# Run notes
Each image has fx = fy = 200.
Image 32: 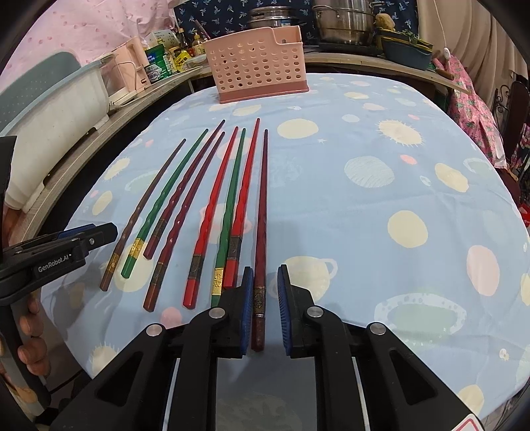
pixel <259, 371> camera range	0.093 meters
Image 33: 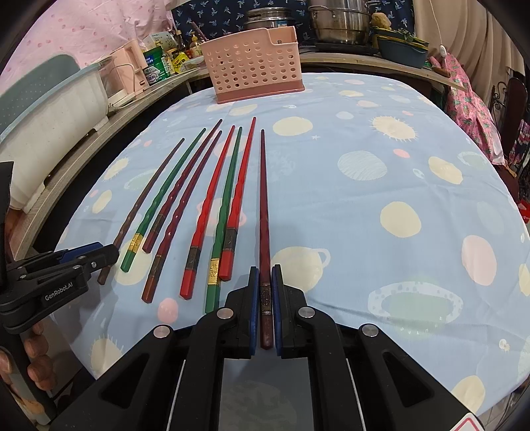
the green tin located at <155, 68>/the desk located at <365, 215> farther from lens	The green tin
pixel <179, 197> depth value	0.197 meters
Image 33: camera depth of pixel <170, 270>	0.145 meters
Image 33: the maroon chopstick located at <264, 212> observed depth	0.161 meters
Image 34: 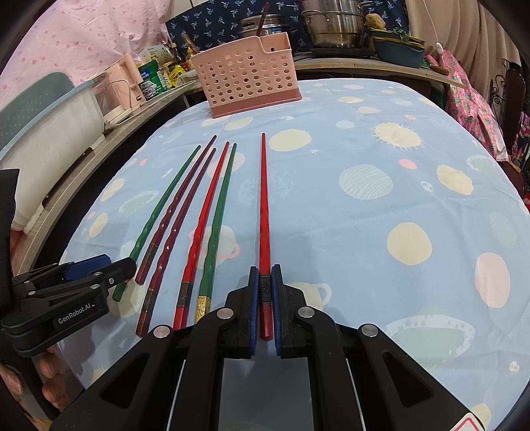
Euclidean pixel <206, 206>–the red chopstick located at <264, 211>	0.059 meters
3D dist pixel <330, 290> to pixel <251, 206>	0.096 meters
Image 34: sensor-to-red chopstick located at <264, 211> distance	0.164 meters
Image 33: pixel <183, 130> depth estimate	0.314 meters
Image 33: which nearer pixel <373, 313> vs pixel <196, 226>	Pixel <373, 313>
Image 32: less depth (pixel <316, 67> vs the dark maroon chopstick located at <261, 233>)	The dark maroon chopstick located at <261, 233>
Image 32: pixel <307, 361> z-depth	0.093 meters
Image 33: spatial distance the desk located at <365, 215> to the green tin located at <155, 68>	1.006 meters
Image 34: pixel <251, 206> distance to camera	0.175 meters
